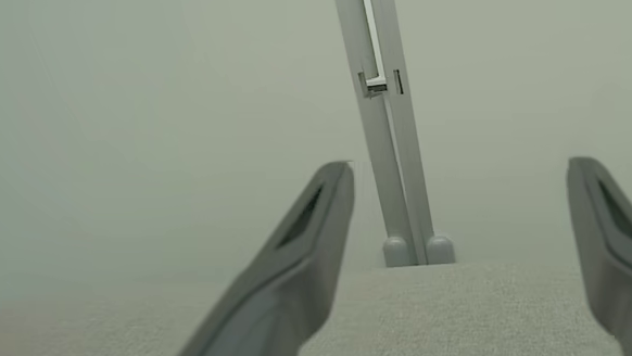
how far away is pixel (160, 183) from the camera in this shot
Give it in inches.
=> 36.8 inches
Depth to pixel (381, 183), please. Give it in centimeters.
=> 81.9 centimeters
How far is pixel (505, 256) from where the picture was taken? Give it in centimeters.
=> 78.7 centimeters
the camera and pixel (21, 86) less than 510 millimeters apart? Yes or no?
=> no
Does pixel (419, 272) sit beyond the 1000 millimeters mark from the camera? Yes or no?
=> no
